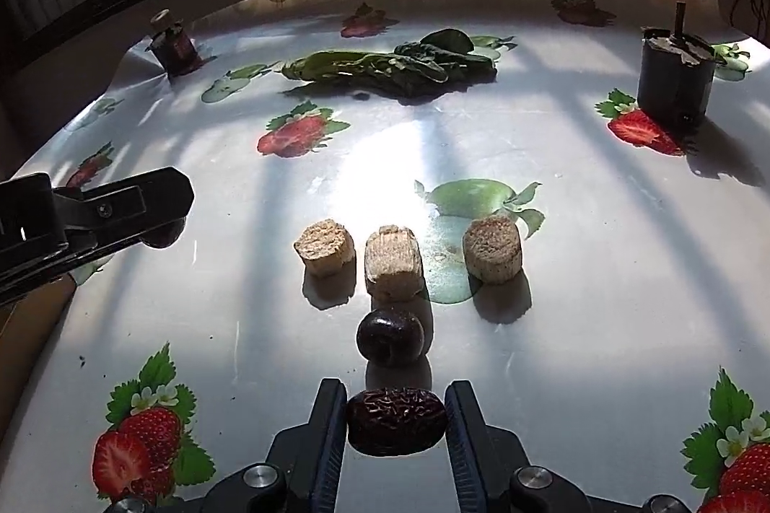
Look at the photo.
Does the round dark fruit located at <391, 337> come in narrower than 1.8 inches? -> Yes.
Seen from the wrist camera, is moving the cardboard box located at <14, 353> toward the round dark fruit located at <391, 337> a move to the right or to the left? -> Right.
